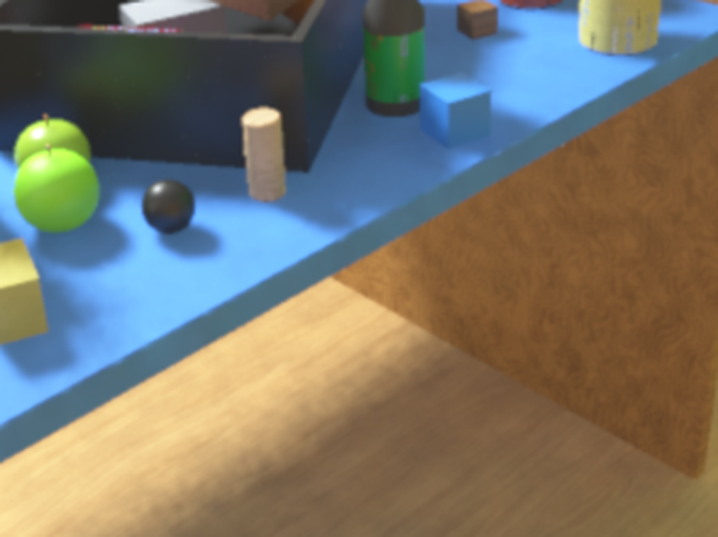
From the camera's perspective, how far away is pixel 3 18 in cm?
105.9

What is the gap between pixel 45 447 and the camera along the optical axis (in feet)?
5.491

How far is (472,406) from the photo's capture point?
68.31 inches

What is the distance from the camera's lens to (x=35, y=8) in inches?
44.06

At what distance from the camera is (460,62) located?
1.197 meters

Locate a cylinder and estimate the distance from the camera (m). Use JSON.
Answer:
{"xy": [264, 154], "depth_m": 0.958}

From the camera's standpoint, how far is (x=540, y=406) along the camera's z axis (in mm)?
1733

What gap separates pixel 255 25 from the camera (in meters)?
1.288
